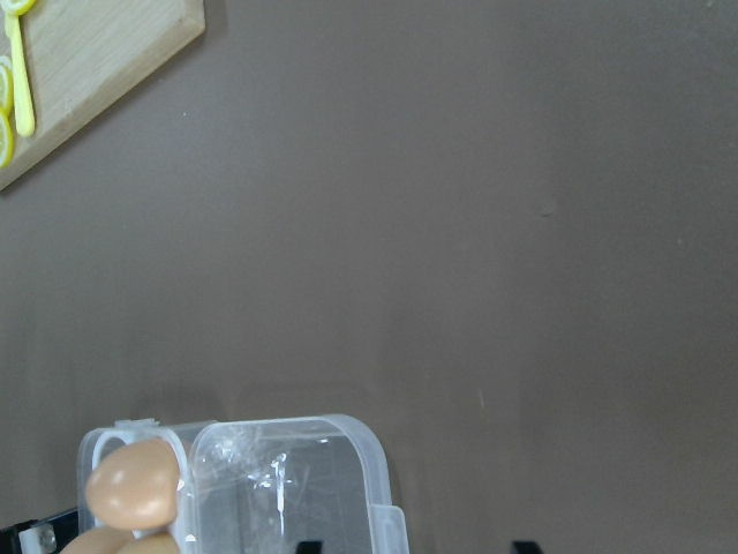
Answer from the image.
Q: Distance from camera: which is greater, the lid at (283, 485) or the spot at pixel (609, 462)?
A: the lid at (283, 485)
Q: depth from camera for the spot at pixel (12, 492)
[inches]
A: 18 in
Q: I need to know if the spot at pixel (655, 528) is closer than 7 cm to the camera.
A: no
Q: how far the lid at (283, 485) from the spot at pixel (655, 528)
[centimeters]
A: 16 cm
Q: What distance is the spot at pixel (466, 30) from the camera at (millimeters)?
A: 218 mm
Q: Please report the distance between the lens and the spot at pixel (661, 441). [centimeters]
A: 17 cm
